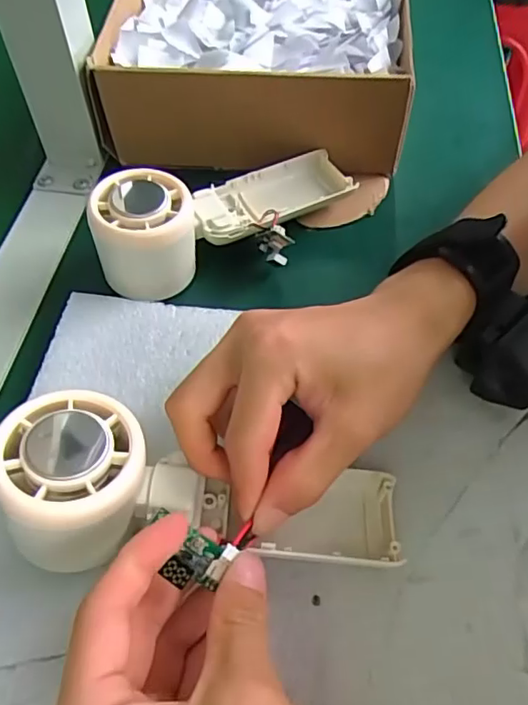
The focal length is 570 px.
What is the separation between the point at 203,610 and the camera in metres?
0.215

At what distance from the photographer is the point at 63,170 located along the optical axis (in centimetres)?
40.5

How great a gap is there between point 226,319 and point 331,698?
18.6 cm

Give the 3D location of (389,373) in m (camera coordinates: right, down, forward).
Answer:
(0.051, 0.009, 0.226)

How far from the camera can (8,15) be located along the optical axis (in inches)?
12.92

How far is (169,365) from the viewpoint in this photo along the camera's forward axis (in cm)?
30.0

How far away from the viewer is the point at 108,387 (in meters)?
0.291

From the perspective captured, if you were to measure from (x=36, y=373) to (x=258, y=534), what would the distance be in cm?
14.9

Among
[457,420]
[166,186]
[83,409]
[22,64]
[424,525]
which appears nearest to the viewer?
[83,409]

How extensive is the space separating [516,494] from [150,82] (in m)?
0.311

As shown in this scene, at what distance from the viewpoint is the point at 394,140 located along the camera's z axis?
0.375 meters

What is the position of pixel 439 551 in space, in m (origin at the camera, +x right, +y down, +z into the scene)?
(0.078, 0.088, 0.248)

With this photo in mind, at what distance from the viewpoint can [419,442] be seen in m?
0.279

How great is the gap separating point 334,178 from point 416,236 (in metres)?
0.068

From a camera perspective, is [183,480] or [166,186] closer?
[183,480]

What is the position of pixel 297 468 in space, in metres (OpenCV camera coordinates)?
(0.013, 0.045, 0.219)

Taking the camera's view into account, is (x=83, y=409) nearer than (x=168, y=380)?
Yes

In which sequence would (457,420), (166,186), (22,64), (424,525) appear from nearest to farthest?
(424,525)
(457,420)
(166,186)
(22,64)

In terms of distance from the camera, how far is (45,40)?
0.338 meters

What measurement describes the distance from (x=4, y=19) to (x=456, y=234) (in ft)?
0.940

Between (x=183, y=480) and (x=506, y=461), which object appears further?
(x=506, y=461)

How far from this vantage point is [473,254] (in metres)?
0.262

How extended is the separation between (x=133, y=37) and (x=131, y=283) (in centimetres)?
17.7
